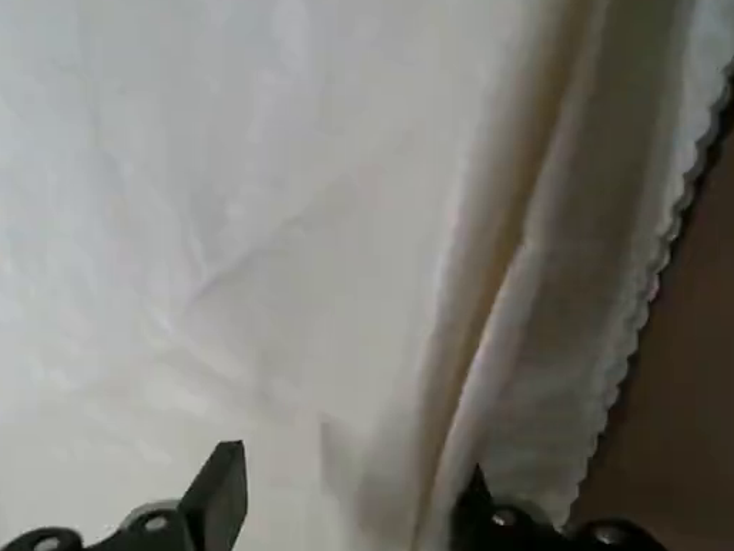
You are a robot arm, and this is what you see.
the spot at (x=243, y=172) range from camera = 18 centimetres
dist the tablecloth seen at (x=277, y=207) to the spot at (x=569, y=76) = 10 centimetres
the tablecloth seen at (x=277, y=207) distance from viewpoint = 18 centimetres
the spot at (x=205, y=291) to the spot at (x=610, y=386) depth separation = 7 centimetres
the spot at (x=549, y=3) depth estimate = 12 centimetres
